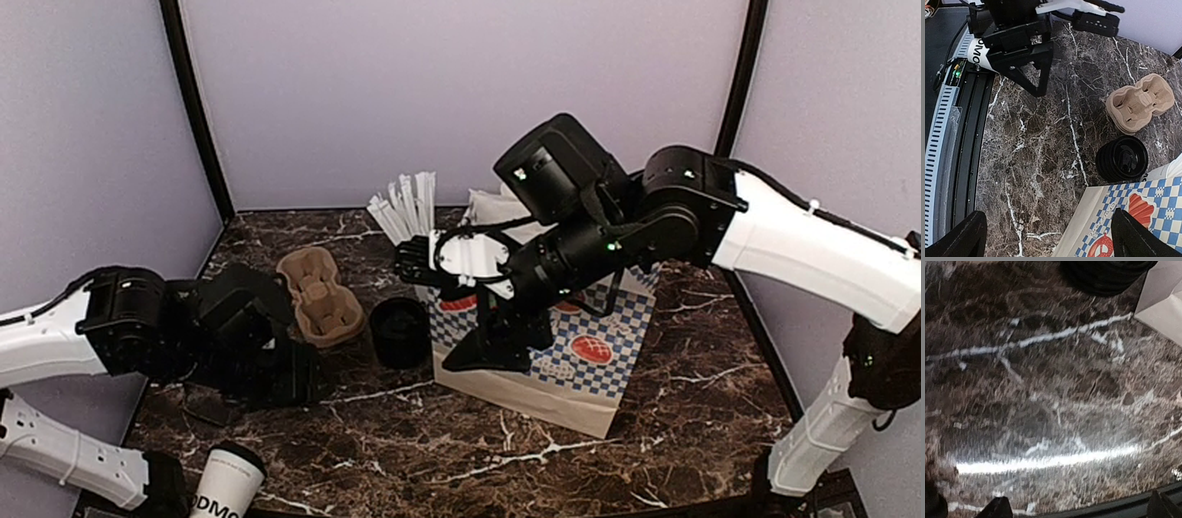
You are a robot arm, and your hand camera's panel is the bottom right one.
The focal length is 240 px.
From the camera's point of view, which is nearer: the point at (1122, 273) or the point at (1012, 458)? point at (1122, 273)
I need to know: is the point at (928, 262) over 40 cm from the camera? No.
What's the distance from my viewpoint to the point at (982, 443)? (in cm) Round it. 24
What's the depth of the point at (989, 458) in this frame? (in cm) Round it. 24
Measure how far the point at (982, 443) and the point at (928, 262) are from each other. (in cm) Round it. 21
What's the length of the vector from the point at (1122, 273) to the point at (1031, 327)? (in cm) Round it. 11
